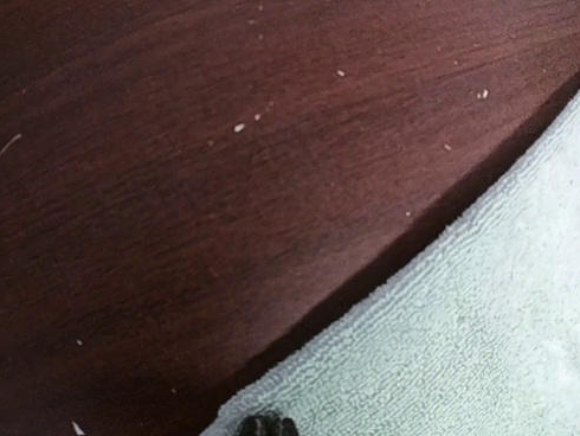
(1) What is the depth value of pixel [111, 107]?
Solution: about 9 cm
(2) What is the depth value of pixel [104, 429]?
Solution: about 8 cm
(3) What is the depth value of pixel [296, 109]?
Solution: about 10 cm
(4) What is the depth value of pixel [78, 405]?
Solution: about 8 cm
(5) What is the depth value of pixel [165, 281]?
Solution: about 9 cm
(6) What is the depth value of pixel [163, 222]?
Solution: about 9 cm
